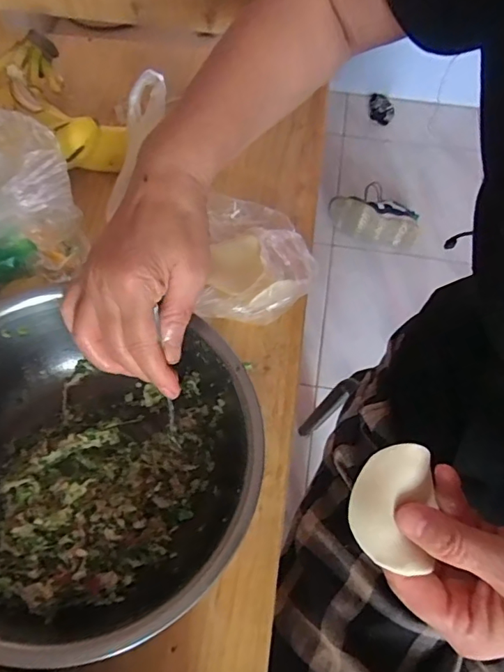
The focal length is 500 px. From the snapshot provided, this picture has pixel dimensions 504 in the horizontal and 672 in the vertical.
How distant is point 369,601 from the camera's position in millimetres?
379

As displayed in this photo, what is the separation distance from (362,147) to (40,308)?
4.336ft

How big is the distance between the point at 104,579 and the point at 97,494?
0.053 m

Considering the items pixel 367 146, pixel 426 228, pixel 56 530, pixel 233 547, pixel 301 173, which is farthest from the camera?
pixel 367 146

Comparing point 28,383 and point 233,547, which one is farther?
point 28,383

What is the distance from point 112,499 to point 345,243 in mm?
1083

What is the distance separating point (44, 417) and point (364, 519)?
0.256m

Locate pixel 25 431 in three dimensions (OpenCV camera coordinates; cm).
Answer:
(-17.0, 7.2, 37.1)

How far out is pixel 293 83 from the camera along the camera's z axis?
0.355 meters

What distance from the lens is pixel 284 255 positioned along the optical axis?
40.6 cm

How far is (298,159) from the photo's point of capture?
515 mm

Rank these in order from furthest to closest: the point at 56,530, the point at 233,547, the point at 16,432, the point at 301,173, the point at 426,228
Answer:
the point at 426,228, the point at 301,173, the point at 16,432, the point at 56,530, the point at 233,547

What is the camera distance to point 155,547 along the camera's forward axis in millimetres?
331

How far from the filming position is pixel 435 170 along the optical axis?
142.4cm

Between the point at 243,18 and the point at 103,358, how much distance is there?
0.241 metres

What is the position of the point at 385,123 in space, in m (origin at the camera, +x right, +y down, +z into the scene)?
(0.391, -0.617, 1.492)

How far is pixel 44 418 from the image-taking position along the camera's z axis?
380 millimetres

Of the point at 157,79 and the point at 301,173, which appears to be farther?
the point at 301,173

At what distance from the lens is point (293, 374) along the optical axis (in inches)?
16.03

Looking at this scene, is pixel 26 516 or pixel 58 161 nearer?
pixel 26 516

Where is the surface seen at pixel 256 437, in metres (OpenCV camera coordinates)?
(0.003, 0.064, 0.306)

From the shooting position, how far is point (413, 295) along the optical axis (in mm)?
1254

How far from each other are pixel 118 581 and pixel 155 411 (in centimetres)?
12.4
